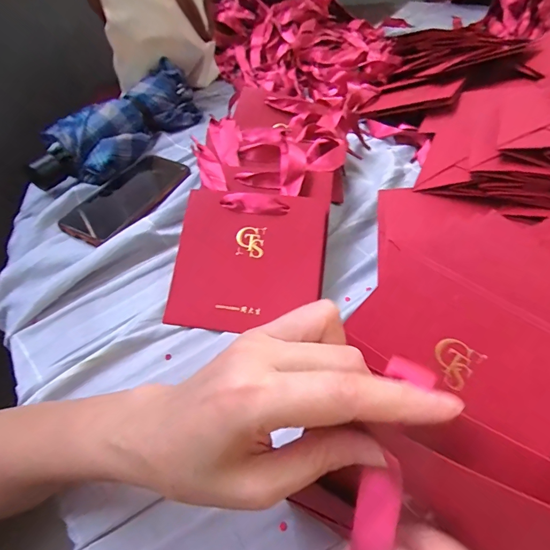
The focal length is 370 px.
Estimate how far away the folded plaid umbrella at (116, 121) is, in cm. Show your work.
Endpoints: (30, 181), (189, 86)
Physical size: about 26.2 cm
Size in pixels = sqrt((189 - 30)^2 + (181 - 86)^2) = 185 px
Depth = focal length * physical size / size in pixels = 370 * 26.2 / 185 = 52.4 cm
